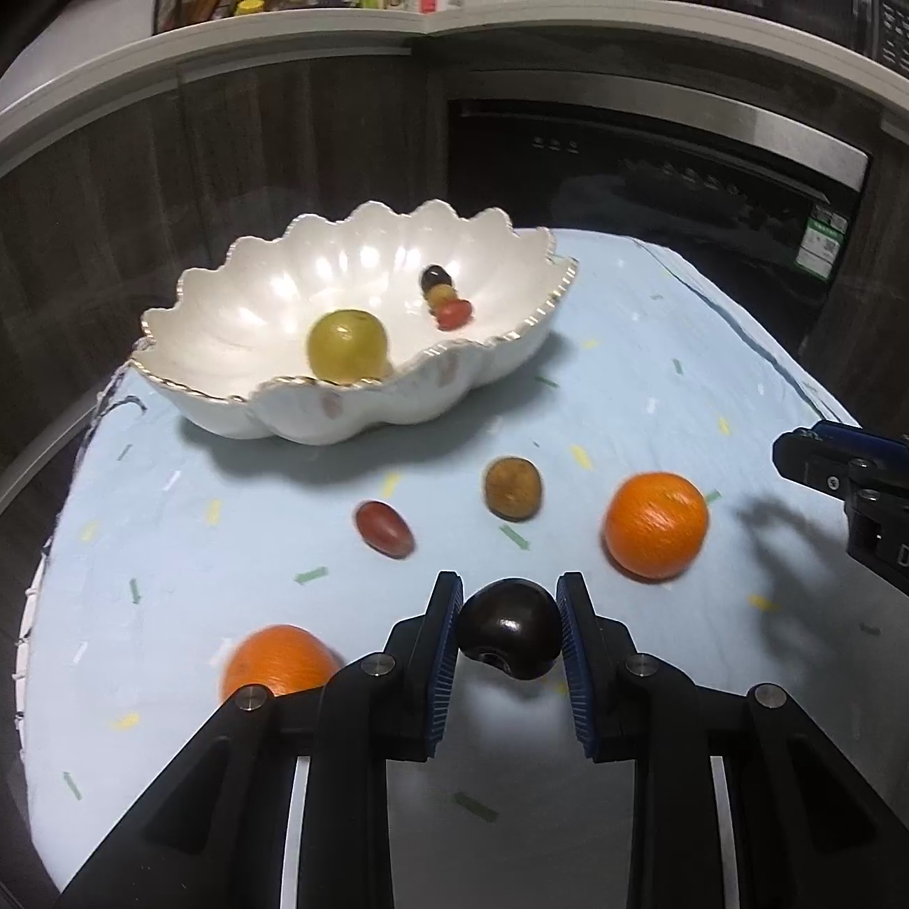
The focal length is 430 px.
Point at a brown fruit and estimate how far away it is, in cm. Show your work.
Position in the image: (512, 484)
Edge pixels: (513, 457), (513, 519)
Size in pixels = 519 - 457 = 62 px
True size ≈ 2.7 cm
Distance = focal length · true size / size in pixels = 430 · 2.7 / 62 = 18.7 cm
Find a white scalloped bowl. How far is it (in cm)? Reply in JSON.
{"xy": [224, 354], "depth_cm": 24.9}
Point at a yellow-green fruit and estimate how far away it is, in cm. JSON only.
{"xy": [348, 345], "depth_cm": 20.6}
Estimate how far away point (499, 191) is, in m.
0.554
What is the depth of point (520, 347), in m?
0.202
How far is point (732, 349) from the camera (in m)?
0.297
